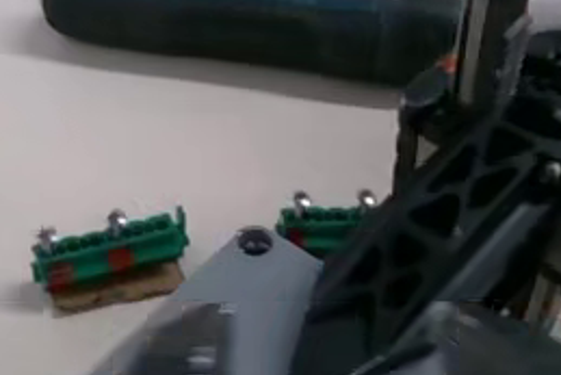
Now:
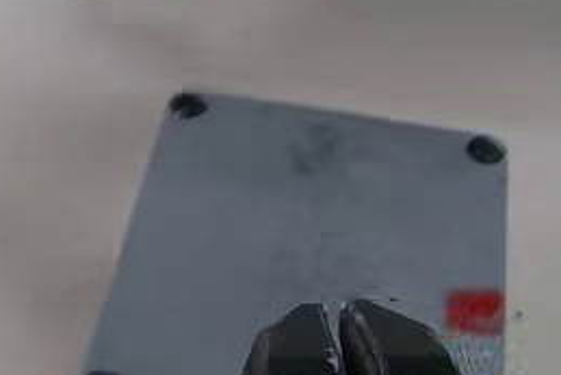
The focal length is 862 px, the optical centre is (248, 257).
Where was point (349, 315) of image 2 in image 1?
on the gripper
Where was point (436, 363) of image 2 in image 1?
on the gripper
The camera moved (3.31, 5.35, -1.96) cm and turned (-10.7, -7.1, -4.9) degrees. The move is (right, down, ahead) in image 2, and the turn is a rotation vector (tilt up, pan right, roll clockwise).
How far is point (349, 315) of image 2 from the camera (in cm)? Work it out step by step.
In image 1: it moves with the camera, so can't triangulate
Depth: about 9.0 cm
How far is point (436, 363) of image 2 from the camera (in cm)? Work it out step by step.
In image 1: it moves with the camera, so can't triangulate
Depth: about 7.6 cm
